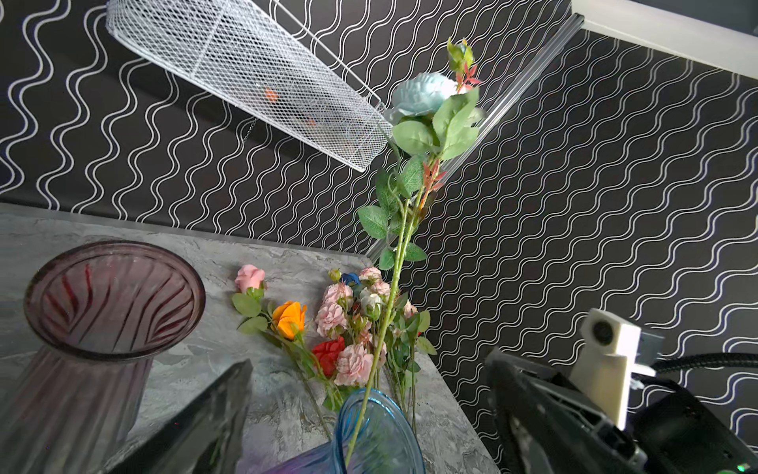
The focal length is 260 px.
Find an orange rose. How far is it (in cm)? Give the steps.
Location: (288, 315)
Edges: (280, 305), (303, 329)
Size in the image = sqrt((303 - 280)**2 + (329 - 305)**2) = 33 px
Real size ~ 6.0 cm
Distance = focal length * real size / size in the image = 260 * 6.0 / 33 = 47.3 cm
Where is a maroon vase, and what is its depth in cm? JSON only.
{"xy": [114, 301], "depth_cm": 21.2}
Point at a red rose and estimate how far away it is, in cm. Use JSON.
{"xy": [327, 351], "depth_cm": 51.3}
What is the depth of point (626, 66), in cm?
68.1
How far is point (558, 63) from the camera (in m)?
0.79
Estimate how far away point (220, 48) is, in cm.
30.2
